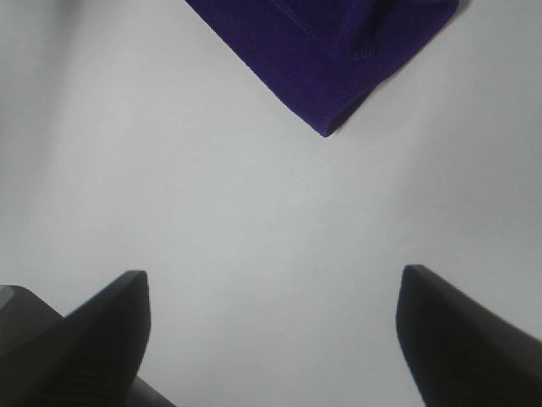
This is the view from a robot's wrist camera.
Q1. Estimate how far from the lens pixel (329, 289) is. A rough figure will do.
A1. 31 centimeters

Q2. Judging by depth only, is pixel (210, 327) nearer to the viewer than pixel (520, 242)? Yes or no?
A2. no

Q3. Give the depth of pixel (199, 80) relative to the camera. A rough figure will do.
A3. 32 centimeters

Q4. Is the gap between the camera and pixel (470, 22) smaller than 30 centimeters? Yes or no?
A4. yes

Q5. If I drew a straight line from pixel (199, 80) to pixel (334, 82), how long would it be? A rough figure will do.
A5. 11 centimeters

